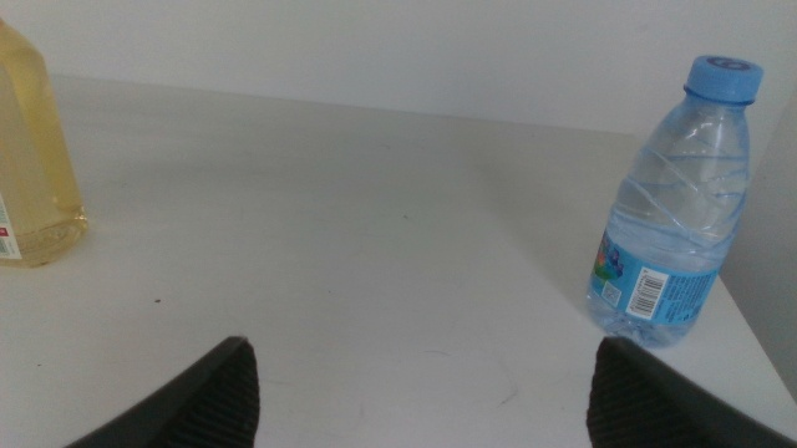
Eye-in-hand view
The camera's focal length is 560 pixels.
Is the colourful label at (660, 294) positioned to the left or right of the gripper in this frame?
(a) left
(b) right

b

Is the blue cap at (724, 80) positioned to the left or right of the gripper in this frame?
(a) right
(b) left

a

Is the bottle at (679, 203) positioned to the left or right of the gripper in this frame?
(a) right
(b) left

a

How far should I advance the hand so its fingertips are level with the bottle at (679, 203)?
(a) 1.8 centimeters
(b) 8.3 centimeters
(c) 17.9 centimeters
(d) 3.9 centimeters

c

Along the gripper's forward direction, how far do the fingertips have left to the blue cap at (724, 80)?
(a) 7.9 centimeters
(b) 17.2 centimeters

b

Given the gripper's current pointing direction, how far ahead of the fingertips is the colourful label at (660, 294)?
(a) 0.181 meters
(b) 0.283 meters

a

